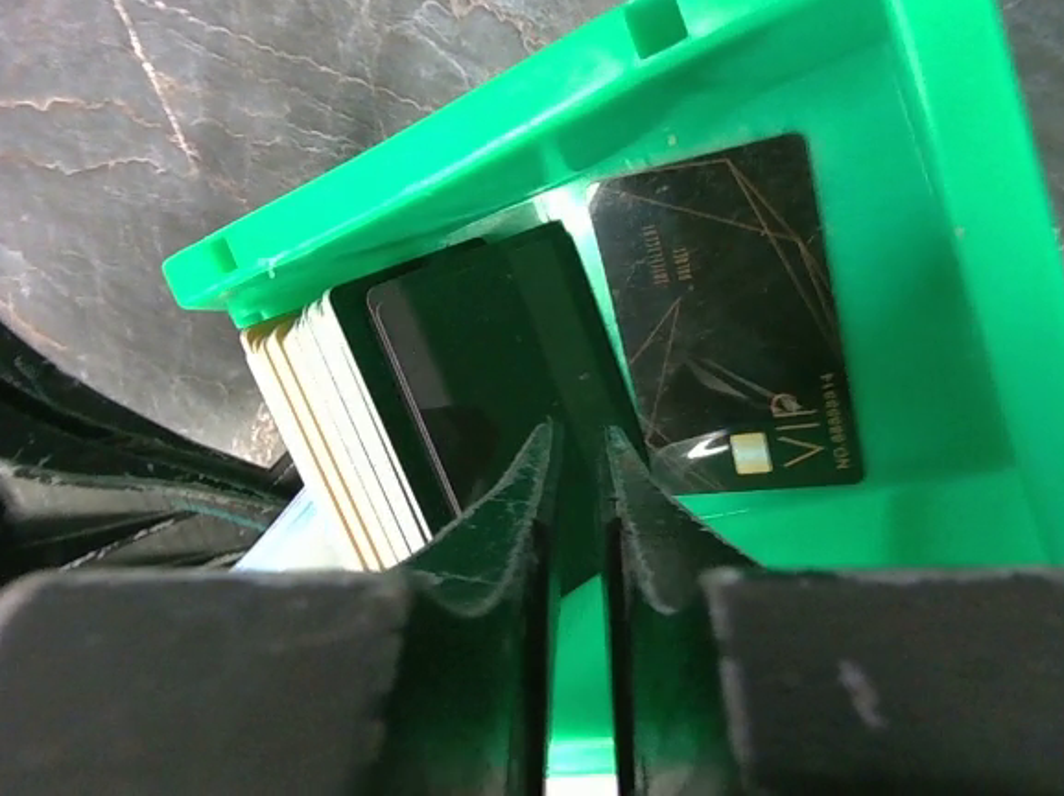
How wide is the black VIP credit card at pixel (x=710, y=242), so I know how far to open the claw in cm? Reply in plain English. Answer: About 5.1 cm, judging by the image.
